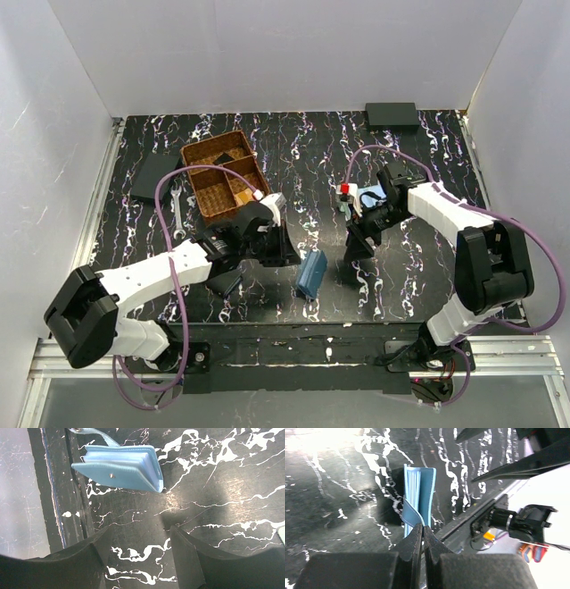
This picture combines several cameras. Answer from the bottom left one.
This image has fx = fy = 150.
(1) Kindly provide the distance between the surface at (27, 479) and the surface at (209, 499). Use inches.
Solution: 17.1 in.
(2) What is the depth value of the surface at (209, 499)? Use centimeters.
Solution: 18.9 cm.
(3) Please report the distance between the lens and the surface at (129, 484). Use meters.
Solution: 0.178 m.
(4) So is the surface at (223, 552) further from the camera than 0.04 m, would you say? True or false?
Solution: True.
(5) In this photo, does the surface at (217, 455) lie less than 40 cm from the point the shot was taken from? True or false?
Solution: True.
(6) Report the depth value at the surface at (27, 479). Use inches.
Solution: 14.8 in.
